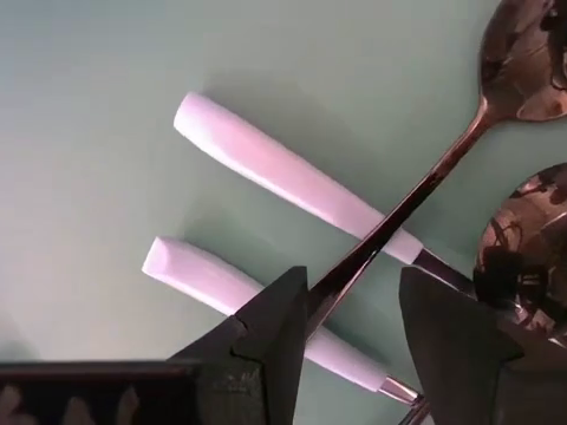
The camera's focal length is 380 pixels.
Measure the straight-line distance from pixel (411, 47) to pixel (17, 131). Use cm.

13.7

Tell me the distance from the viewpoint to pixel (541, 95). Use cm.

9.8

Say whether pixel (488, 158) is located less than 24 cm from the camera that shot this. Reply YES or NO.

YES

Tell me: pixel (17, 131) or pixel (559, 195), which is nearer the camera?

pixel (559, 195)

